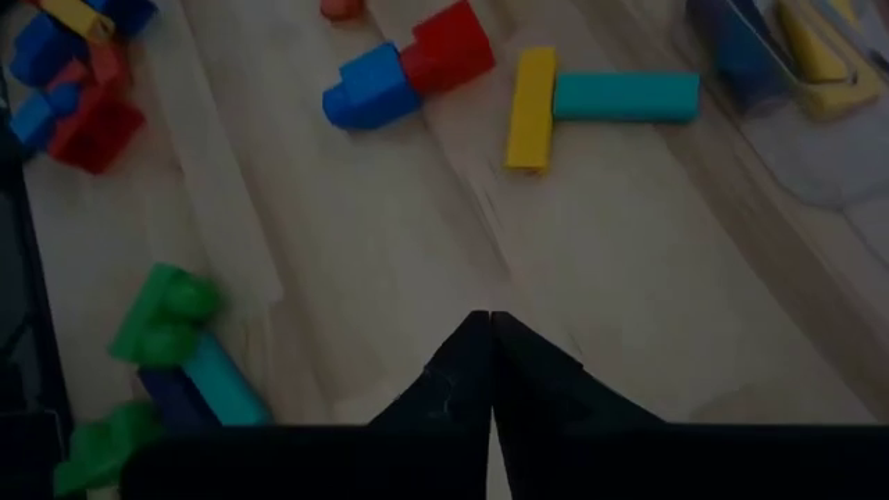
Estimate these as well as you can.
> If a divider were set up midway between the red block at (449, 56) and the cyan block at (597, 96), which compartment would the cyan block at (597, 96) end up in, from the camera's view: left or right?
Right
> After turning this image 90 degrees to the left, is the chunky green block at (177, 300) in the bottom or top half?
Bottom
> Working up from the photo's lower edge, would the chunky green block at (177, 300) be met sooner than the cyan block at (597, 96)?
Yes
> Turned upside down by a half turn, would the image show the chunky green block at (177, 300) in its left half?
No
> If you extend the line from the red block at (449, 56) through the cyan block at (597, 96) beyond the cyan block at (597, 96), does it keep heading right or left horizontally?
Right
